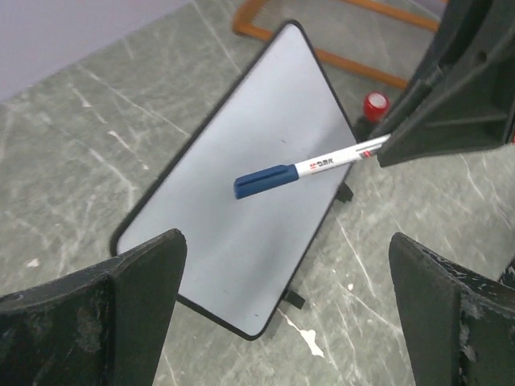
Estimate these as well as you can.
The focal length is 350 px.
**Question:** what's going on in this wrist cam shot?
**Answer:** A black gripper is holding a white marker with a dark blue end above a pale rounded panel with a black edge, on a grey speckled surface.

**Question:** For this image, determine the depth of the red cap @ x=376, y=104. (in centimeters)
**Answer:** 47.8 cm

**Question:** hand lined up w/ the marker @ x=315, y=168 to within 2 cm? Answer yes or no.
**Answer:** No

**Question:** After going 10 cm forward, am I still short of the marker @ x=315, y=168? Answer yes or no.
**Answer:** No

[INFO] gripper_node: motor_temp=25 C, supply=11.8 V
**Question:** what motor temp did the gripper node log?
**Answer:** 25 C

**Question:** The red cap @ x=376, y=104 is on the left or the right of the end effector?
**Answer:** Right

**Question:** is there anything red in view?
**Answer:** Yes, a small red object.

